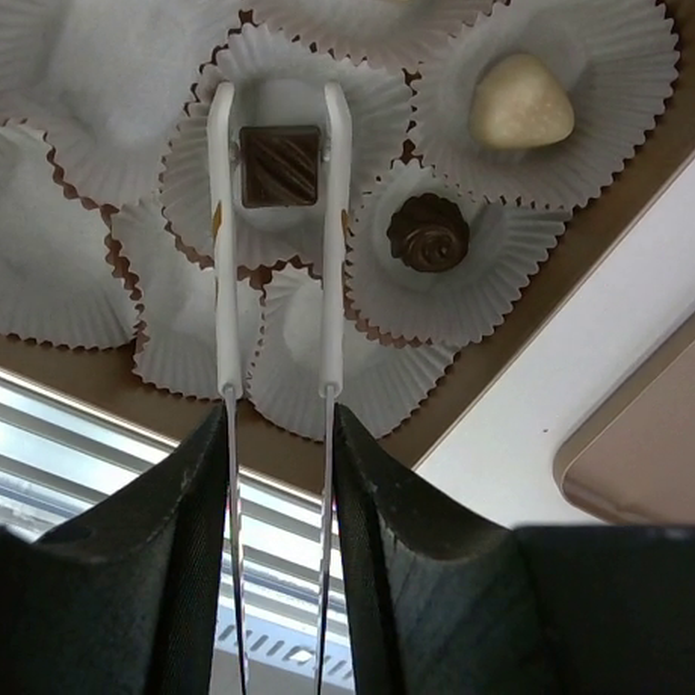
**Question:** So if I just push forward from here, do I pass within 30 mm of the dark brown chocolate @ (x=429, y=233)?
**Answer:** Nope

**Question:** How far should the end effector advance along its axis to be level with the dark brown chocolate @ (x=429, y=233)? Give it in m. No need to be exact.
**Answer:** 0.08 m

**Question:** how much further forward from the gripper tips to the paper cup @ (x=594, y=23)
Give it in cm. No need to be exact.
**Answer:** 10 cm

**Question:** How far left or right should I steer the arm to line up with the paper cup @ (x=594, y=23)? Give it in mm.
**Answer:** Right: 92 mm

